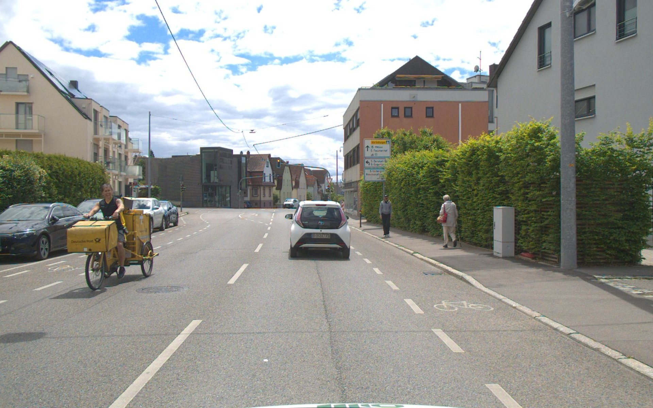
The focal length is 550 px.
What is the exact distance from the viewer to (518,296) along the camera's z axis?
8.81 m

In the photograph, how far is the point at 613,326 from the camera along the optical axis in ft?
22.0

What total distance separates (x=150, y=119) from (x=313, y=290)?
38962mm

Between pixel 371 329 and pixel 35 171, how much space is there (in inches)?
754

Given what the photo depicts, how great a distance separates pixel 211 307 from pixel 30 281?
524cm

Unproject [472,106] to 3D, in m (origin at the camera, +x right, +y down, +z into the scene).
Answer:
(12.14, -7.75, 47.54)

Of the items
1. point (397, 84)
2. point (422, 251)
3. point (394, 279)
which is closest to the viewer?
point (394, 279)

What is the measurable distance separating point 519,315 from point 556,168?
5124 mm

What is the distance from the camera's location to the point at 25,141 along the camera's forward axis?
42004mm

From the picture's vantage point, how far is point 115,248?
9417 mm

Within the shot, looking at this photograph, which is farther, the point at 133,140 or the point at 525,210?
the point at 133,140

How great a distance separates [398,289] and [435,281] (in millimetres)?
1384

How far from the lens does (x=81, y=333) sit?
6348 millimetres

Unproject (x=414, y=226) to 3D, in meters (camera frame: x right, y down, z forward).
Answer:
(3.59, 1.07, 23.90)

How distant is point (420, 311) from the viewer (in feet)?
25.5

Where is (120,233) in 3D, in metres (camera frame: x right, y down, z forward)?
(-3.72, 0.55, 9.67)

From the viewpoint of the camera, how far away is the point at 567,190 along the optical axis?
11.2m

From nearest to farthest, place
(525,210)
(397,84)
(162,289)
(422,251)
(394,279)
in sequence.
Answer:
(162,289), (394,279), (525,210), (422,251), (397,84)

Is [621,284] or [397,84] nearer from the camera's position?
[621,284]

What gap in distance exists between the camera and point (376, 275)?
450 inches

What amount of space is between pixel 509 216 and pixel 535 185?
1078 millimetres

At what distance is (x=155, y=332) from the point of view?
6434mm
